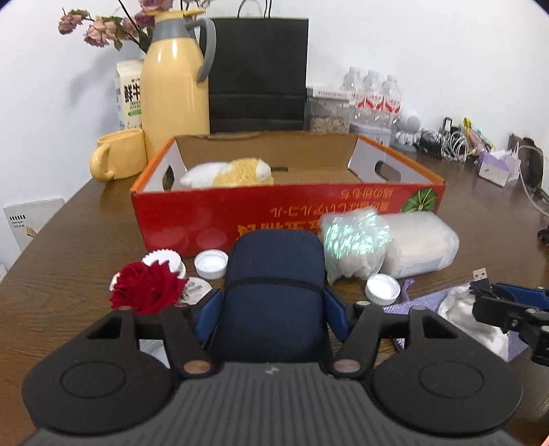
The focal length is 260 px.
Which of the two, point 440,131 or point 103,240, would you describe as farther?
point 440,131

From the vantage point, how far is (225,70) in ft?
1.649

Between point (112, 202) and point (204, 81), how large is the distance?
0.900ft

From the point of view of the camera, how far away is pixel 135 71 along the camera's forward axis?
0.419 m

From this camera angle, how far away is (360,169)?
42.7cm

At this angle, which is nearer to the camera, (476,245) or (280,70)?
(476,245)

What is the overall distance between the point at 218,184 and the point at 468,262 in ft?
0.975

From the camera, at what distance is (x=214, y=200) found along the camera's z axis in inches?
7.93

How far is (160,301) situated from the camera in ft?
0.491

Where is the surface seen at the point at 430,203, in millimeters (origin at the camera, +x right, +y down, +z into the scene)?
(182, -30, 255)

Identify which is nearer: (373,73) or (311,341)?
(311,341)

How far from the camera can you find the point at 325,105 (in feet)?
1.796

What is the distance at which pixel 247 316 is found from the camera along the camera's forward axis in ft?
0.403

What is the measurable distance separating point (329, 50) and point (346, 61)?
2.34 inches

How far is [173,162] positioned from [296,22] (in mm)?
439

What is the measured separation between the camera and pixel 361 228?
0.620 ft

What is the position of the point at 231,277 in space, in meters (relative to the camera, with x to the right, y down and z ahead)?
(-0.024, 0.027, 0.144)

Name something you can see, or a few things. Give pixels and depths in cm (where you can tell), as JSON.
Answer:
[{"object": "brown wood-grain table", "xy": [69, 247], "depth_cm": 23.5}, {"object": "glossy yellow flask", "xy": [175, 86], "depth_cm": 38.1}, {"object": "red open cardboard box", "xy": [288, 213], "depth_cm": 22.2}, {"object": "yellow-and-white plush toy", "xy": [233, 173], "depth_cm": 25.4}, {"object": "red velvety artificial rose", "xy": [146, 286], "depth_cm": 15.0}, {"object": "crinkled iridescent film bag", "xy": [353, 244]}]
